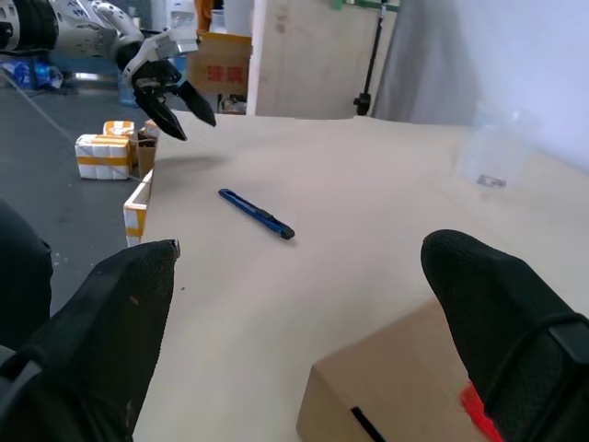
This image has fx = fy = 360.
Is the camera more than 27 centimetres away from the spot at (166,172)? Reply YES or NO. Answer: YES
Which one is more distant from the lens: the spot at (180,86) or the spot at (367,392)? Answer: the spot at (180,86)
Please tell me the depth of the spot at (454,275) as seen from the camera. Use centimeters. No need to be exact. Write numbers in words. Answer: nine centimetres
